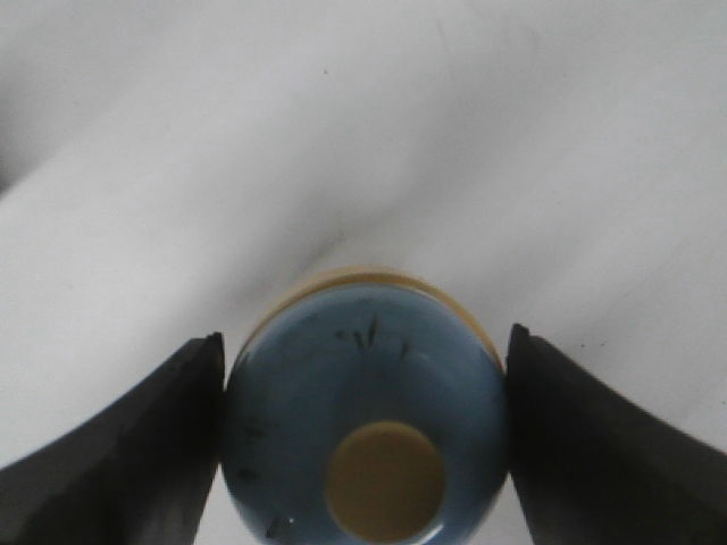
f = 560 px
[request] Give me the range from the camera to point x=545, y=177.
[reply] 20.6 centimeters
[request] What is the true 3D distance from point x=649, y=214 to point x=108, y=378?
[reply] 20.2 centimeters
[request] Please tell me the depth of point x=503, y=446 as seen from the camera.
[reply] 10.3 centimeters
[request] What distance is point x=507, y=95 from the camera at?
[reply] 20.5 centimeters
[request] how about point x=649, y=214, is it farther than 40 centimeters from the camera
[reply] no
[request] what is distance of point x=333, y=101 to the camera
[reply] 19.9 centimeters
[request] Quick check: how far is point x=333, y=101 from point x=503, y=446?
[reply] 13.6 centimeters
